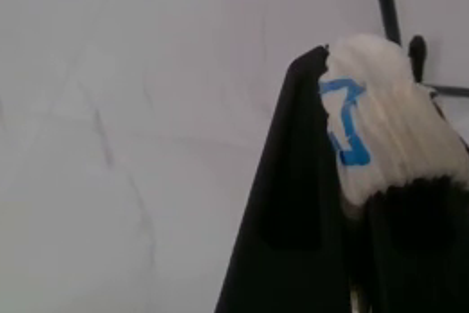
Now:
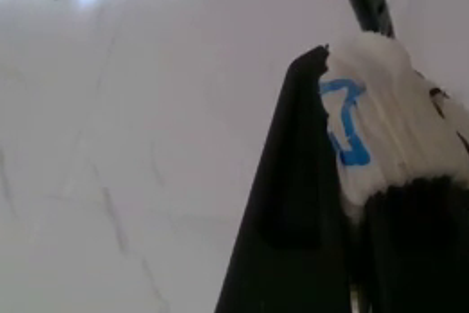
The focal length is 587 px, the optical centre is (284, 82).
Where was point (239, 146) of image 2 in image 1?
[228, 81]
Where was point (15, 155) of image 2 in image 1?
[8, 82]
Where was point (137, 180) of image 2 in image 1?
[128, 108]
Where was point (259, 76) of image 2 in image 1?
[250, 21]
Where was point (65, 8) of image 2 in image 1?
out of view
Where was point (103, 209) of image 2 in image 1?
[93, 132]
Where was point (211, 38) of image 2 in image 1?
out of view
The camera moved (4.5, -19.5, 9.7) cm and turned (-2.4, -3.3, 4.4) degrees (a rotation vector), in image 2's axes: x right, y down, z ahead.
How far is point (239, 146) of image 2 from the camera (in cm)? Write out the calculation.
In image 1: (228, 81)
Lens distortion: small
Without the rotation = (228, 81) rotated by (2.4, 3.3, -4.4) degrees = (261, 59)
Shift in y = 59 − 146 = -87 px
Pixels from centre = 59 − 82 = -23 px
Depth = (focal length × move down − pixels from centre × move ahead) ÷ shift = (587 × (-19.5) − (-23) × 9.7) ÷ (-87) = (-11446.5 − (-223.1)) ÷ (-87) = -11223.4 ÷ (-87) = 129.0 cm
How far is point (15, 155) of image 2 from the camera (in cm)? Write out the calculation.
In image 1: (8, 82)
Lens distortion: small
Without the rotation = (8, 82) rotated by (2.4, 3.3, -4.4) degrees = (48, 77)
Shift in y = 77 − 155 = -78 px
Pixels from centre = 77 − 82 = -5 px
Depth = (focal length × move down − pixels from centre × move ahead) ÷ shift = (587 × (-19.5) − (-5) × 9.7) ÷ (-78) = (-11446.5 − (-48.5)) ÷ (-78) = -11398 ÷ (-78) = 146.1 cm
